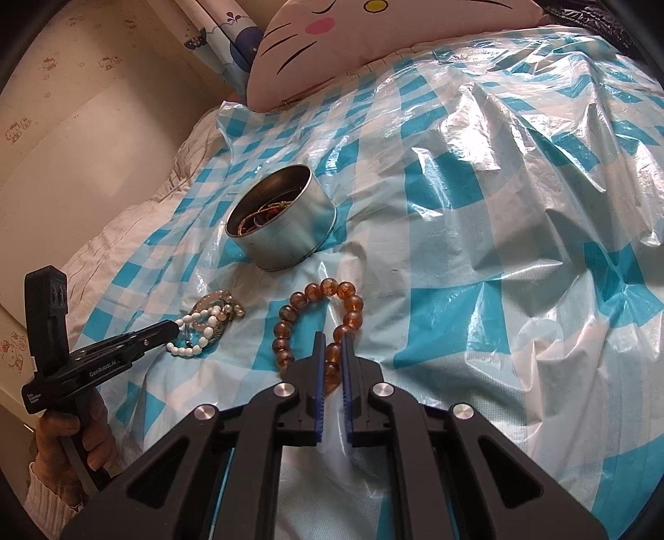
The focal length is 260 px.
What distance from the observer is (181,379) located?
0.173 meters

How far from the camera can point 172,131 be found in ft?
2.609

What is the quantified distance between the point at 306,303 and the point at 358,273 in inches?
1.56

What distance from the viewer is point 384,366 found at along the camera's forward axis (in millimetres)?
113

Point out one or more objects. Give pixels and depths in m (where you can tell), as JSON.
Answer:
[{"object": "sheet", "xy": [498, 249], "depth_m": 0.119}, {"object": "white bracelet", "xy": [194, 332]}, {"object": "amber bracelet", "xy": [319, 315]}, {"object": "tin", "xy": [286, 224], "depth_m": 0.196}]

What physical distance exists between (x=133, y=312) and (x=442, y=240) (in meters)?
0.427

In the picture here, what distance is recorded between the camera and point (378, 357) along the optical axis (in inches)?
4.69

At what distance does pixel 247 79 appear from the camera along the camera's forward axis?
0.719 meters

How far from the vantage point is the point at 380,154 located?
0.774 feet

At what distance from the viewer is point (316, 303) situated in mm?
166

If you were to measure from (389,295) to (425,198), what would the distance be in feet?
0.249

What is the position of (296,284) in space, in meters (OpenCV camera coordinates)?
(-0.028, 0.004, 0.193)

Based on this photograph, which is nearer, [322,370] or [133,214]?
[322,370]

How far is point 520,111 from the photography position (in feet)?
0.500

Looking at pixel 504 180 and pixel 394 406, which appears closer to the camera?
pixel 394 406

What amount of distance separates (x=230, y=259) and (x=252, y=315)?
10.4 cm

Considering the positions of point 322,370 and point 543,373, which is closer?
point 543,373

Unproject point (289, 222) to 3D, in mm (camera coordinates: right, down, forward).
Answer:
(-35, -45, 196)
